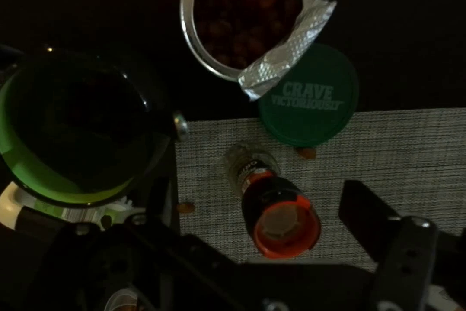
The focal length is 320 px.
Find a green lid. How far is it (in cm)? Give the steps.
Pixel: (307, 108)
Edge pixels: (277, 138), (350, 63)
Span in pixels = √((350 - 277)² + (138 - 63)²) = 105 px
Physical span ≈ 8.5 cm
Distance = focal length · physical span / span in pixels = 320 · 8.5 / 105 = 25.9 cm
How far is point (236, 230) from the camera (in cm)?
31.4
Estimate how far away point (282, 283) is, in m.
0.09
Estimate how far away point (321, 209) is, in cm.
30.9
